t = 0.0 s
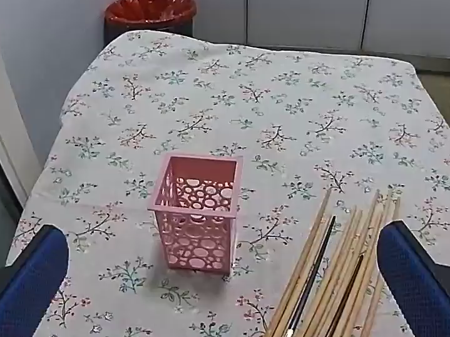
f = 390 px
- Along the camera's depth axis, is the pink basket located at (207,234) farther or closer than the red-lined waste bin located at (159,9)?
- Closer
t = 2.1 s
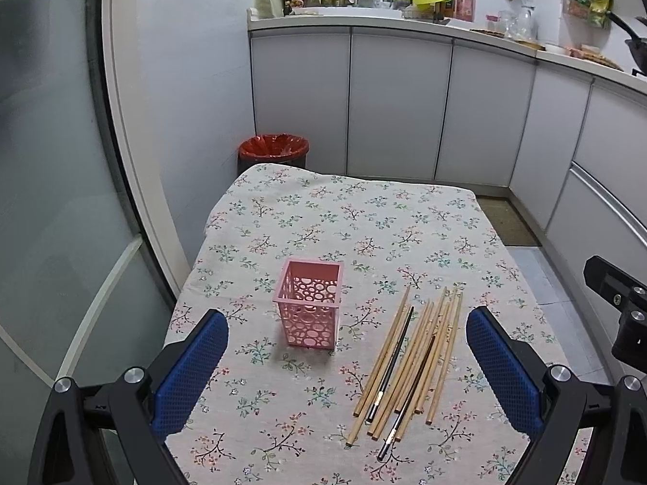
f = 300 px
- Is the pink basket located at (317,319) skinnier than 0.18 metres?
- Yep
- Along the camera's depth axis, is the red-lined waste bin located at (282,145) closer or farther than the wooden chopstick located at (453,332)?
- Farther
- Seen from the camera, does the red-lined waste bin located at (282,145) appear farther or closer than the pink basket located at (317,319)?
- Farther
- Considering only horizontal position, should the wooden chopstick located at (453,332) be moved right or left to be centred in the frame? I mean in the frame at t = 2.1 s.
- Left
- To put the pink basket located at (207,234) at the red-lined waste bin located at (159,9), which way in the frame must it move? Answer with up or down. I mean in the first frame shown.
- Up
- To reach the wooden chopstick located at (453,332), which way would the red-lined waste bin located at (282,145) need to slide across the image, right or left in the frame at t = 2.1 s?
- Right
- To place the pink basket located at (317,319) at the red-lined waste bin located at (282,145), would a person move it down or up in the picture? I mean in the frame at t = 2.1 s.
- Up
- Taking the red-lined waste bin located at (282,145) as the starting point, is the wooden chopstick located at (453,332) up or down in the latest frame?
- Down
